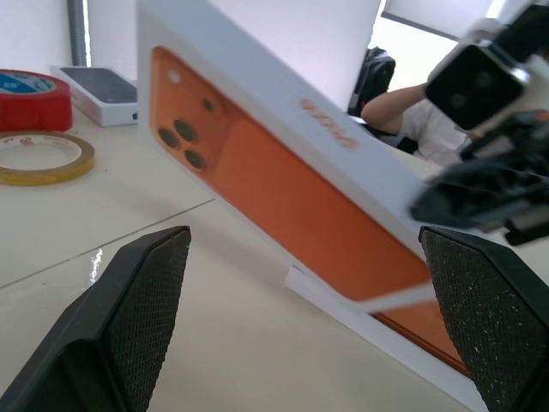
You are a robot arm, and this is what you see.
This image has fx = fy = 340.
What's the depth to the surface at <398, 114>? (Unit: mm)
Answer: 1005
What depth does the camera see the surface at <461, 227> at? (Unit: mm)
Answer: 132
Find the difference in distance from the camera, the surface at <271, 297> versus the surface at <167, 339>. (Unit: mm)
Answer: 170
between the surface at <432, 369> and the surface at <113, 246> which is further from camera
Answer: surface at <113, 246>
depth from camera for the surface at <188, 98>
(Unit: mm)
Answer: 163
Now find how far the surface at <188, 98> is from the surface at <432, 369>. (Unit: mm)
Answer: 222
